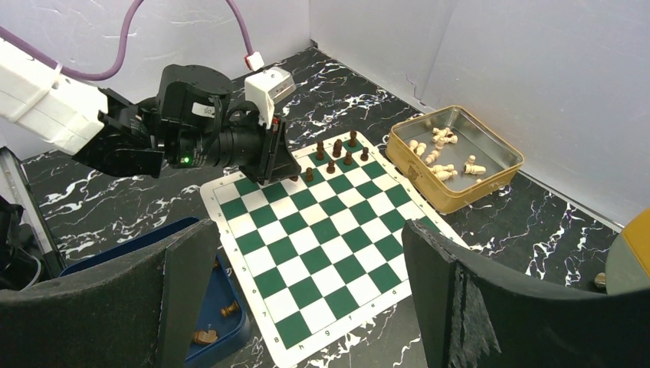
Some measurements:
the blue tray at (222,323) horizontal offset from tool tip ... 125 millimetres to the left.
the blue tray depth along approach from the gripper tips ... 60 millimetres.
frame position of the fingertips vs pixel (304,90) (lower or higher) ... Lower.
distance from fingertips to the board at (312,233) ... 381 millimetres.
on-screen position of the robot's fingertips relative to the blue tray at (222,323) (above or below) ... Above.
